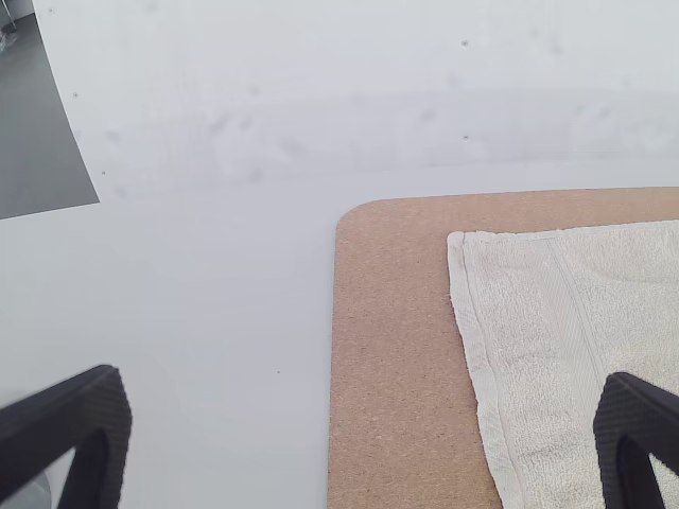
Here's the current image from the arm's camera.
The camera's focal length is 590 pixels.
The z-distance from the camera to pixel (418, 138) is 80cm.
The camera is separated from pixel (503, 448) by 32cm.
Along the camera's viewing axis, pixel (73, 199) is 107cm out.
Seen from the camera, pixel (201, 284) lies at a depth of 44cm.
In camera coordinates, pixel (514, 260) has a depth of 42cm.
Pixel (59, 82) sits 70cm from the camera.
